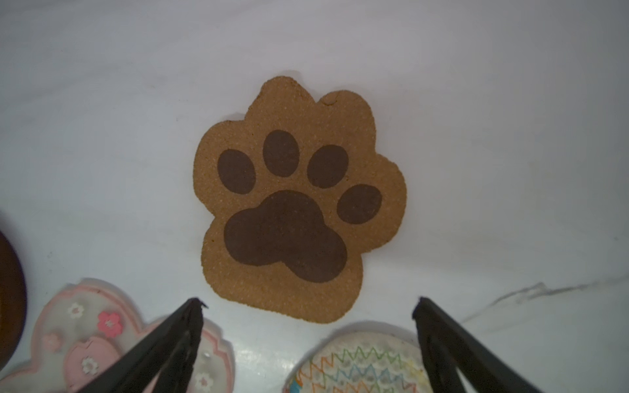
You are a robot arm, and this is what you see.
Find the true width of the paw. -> Approximately 0.120 m
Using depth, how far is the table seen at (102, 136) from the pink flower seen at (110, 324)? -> Approximately 0.104 m
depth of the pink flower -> Approximately 0.130 m
